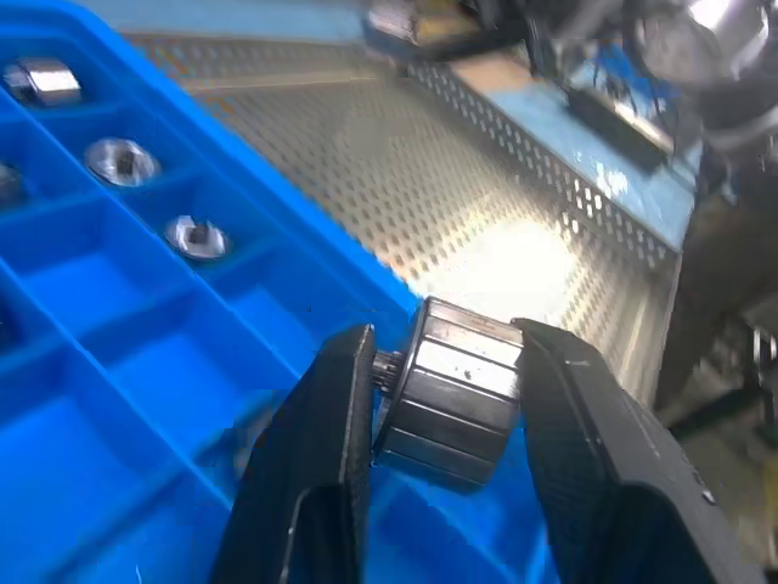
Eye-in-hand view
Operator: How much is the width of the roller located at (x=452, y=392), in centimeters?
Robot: 2.8 cm
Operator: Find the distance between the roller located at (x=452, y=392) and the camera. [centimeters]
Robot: 8.7 cm
